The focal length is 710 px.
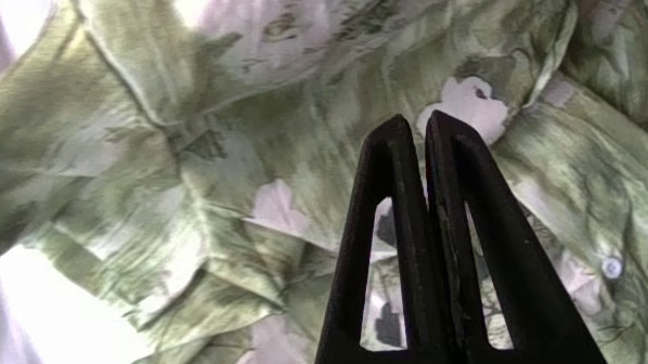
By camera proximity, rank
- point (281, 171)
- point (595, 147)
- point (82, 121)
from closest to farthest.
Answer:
point (82, 121), point (281, 171), point (595, 147)

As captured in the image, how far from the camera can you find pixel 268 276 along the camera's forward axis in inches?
13.68

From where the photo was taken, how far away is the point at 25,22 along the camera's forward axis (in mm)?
393

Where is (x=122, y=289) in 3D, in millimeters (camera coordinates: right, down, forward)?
(-98, 52, 344)

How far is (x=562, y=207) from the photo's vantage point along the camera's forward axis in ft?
1.346

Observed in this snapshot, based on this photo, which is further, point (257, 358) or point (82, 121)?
point (257, 358)

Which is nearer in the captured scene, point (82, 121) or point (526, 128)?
point (82, 121)

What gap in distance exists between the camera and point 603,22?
1.487ft

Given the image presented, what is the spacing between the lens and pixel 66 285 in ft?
1.173

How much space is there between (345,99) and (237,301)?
0.115 meters

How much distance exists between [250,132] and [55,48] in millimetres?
125

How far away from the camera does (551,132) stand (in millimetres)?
418

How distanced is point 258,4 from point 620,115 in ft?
0.951

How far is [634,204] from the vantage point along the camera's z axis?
0.414 m

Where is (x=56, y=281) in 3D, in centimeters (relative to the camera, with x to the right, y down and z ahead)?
(-13.5, 5.0, 35.8)

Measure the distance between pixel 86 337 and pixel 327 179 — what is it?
0.144m

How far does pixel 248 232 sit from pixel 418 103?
0.354ft

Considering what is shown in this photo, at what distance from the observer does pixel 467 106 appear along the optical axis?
36.4 cm

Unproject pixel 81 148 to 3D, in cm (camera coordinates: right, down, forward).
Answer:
(-7.3, -1.0, 21.4)

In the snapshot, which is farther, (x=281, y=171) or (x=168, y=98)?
(x=281, y=171)

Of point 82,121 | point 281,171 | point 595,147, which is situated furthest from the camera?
point 595,147

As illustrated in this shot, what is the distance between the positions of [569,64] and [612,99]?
3.8 centimetres

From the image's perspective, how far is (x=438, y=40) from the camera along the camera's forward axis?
328mm
